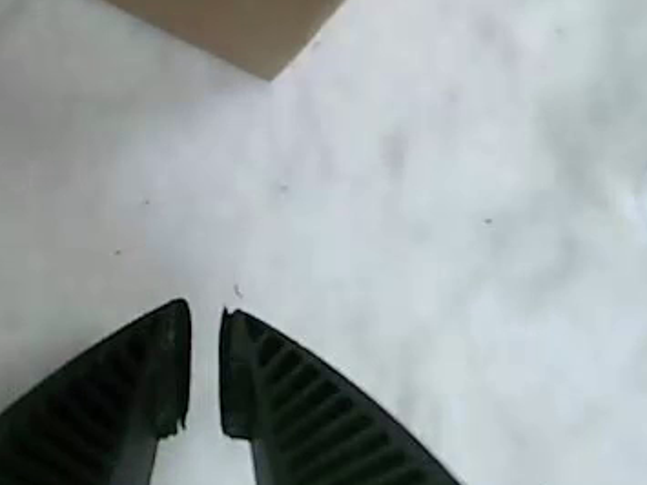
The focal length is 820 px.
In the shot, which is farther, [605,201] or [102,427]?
[605,201]

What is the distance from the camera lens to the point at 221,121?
17.0 cm

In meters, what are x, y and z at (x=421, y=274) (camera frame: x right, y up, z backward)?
(0.021, -0.007, -0.176)

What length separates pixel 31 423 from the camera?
10.6 centimetres

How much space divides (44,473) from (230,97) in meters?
0.094

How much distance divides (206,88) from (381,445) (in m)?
0.092

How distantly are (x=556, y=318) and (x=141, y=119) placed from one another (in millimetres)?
97

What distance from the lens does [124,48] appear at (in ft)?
0.549

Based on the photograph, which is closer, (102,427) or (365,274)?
(102,427)

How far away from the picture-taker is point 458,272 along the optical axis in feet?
0.581

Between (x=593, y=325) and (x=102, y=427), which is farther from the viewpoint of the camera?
(x=593, y=325)

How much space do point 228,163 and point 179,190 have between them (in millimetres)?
12

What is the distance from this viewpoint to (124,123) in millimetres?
166

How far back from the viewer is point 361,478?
0.101 metres

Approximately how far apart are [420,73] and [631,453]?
3.60 inches

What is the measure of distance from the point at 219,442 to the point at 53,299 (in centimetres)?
4.4

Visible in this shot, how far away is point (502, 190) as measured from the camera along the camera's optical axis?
181 mm

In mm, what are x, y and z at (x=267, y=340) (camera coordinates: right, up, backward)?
(-9, -16, -131)

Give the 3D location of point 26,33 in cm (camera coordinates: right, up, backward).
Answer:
(-6.0, 4.3, -16.4)

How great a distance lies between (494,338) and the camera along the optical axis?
17.7 centimetres

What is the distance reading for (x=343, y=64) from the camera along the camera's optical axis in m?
0.176
